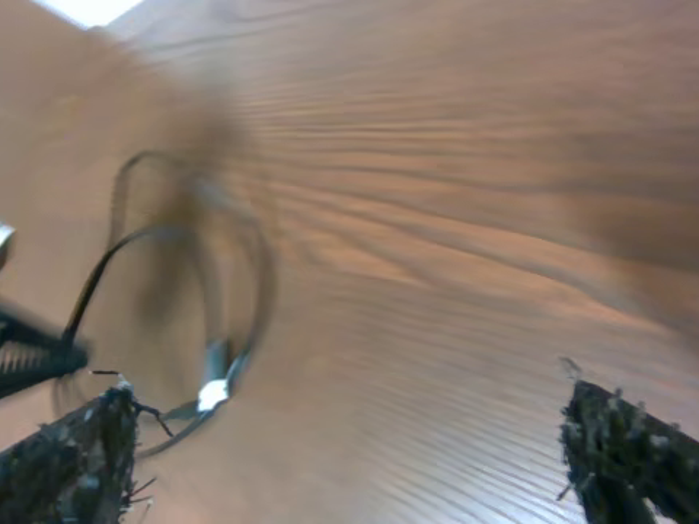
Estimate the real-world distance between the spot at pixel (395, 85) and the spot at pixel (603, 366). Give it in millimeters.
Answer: 194
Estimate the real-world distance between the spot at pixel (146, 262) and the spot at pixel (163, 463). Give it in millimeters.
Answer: 192
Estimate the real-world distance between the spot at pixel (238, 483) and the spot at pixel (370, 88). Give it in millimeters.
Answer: 259
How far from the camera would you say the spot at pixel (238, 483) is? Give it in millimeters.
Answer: 286
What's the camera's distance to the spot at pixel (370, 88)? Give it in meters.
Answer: 0.299
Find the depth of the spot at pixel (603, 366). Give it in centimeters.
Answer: 17.4
